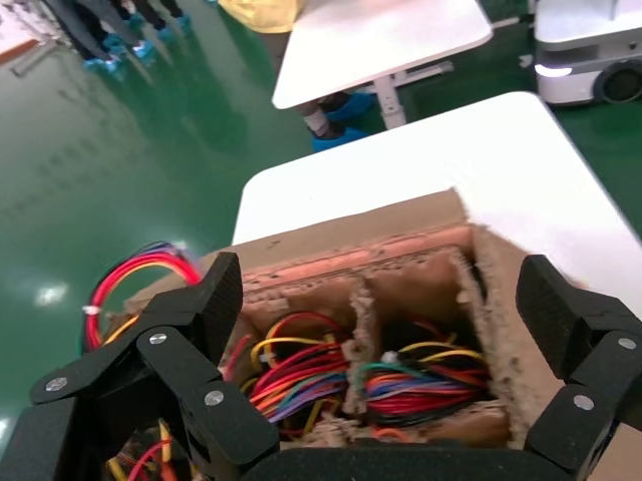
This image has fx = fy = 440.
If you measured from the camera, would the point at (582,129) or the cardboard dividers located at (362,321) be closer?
cardboard dividers located at (362,321)

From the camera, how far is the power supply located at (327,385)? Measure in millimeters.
233

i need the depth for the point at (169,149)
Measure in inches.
116.5

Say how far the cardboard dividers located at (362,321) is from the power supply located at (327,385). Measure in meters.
0.044

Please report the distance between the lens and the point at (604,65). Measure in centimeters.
148.2

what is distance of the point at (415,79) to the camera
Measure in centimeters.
220.1

